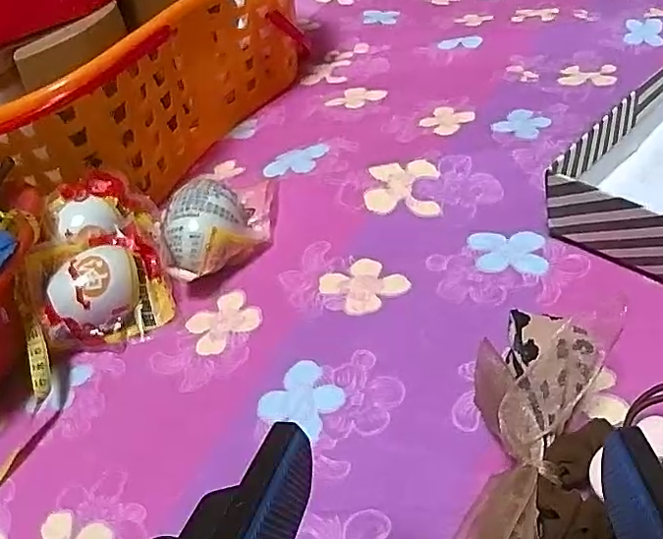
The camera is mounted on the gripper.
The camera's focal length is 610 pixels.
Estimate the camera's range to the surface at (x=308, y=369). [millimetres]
264 millimetres
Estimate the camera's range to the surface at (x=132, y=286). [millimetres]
306 millimetres
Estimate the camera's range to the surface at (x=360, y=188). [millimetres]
343 millimetres
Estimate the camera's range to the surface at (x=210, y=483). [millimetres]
232 millimetres
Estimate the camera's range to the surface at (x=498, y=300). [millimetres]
264 millimetres
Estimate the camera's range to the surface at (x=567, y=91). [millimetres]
397 millimetres
